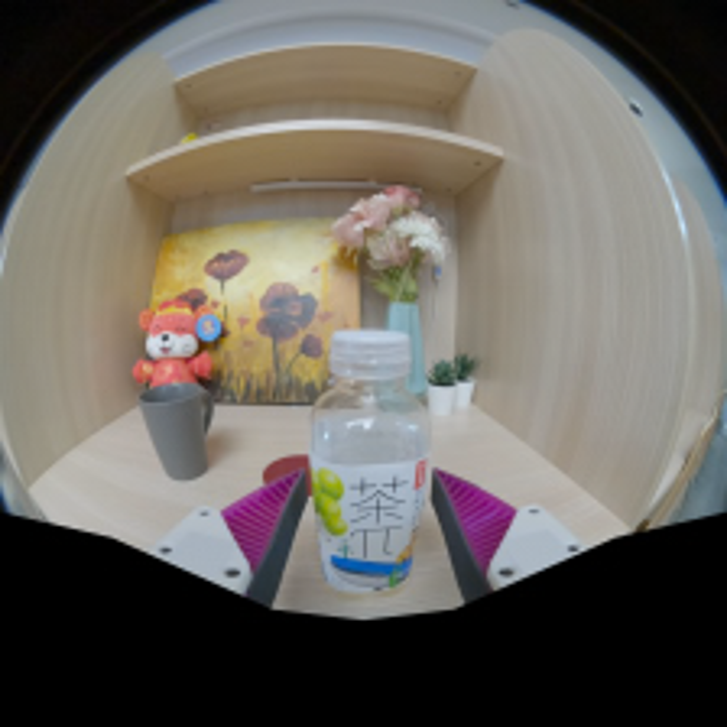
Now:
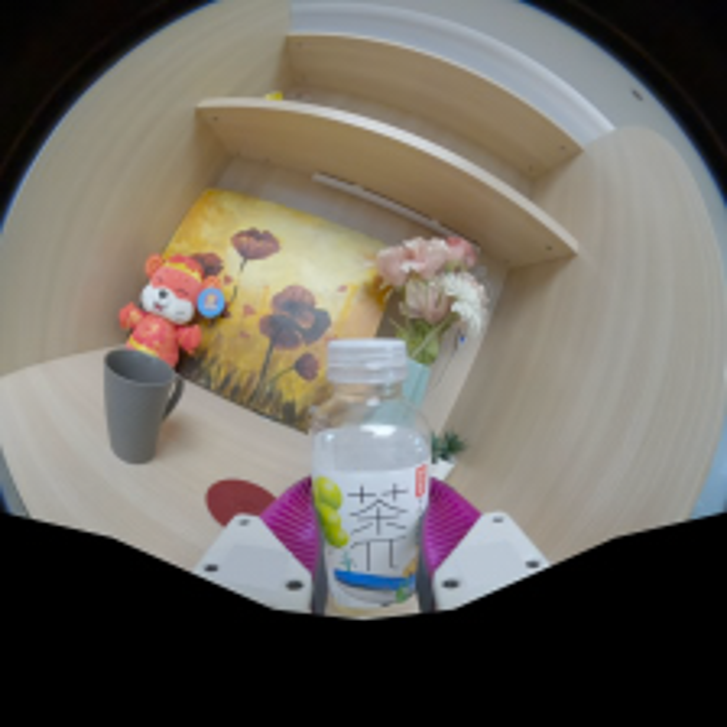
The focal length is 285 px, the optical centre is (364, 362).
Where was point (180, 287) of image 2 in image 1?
[177, 326]
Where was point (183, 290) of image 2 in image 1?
[181, 327]
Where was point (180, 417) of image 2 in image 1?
[218, 431]
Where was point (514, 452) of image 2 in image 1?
[518, 348]
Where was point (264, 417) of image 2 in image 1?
[291, 405]
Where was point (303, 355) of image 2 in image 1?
[304, 338]
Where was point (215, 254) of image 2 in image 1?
[196, 288]
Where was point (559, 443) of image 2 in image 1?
[551, 321]
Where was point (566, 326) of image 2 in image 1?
[518, 222]
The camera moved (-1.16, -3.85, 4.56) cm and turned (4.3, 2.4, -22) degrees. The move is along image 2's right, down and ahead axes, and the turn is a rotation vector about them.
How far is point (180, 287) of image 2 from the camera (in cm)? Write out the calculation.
Match in image 1: (177, 326)
Lens distortion: too large to triangulate
Depth by eye ≈ 39.3 cm
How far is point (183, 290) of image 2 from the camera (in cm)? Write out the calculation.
Match in image 1: (181, 327)
Lens distortion: too large to triangulate
Depth by eye ≈ 39.8 cm
